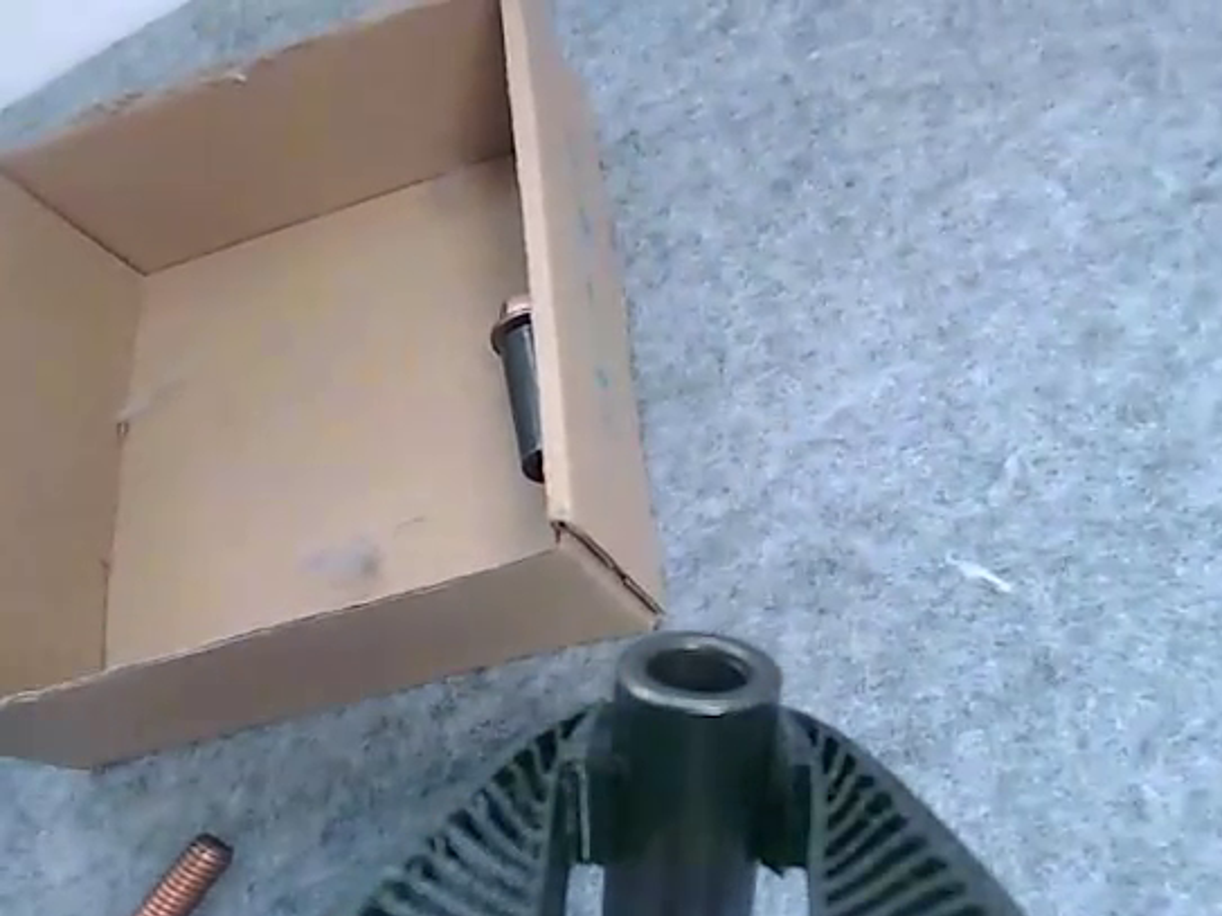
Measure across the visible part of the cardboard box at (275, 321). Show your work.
Real size ≈ 15.9 cm
Edges: (232, 73), (342, 700)
Apparent size = √((342 - 232)² + (700 - 73)²) = 637 px
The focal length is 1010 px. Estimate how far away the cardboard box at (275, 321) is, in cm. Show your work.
Depth = focal length × real size / apparent size = 1010 × 15.9 / 637 = 25.2 cm
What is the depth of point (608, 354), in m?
0.227
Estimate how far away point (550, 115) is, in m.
0.228
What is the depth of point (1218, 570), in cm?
19.5
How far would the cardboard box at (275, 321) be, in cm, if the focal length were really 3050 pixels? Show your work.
Depth = focal length × real size / apparent size = 3050 × 15.9 / 637 = 76.1 cm
